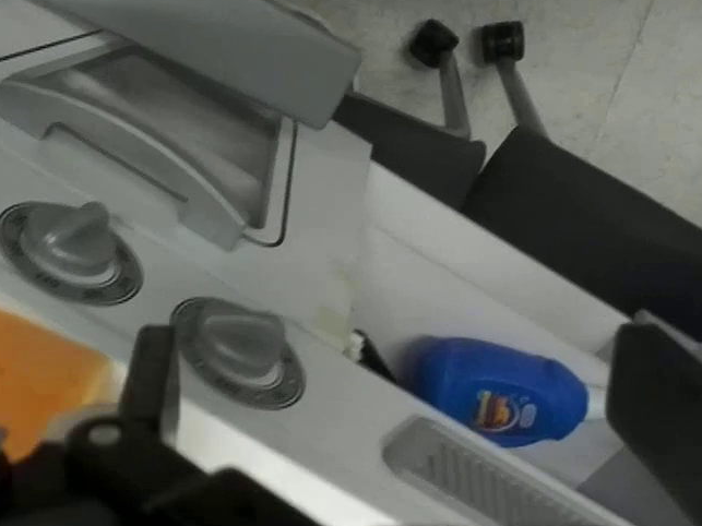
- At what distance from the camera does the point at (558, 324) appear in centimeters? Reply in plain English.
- The distance from the camera to the point at (558, 324) is 63.1 cm.
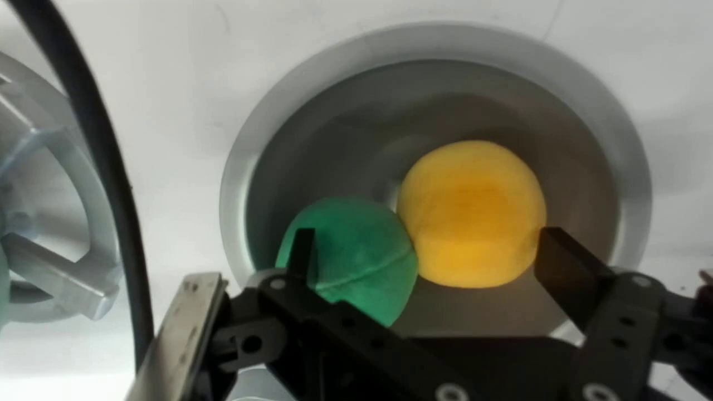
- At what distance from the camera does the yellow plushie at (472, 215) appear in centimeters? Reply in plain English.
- The distance from the camera to the yellow plushie at (472, 215) is 14.5 cm.
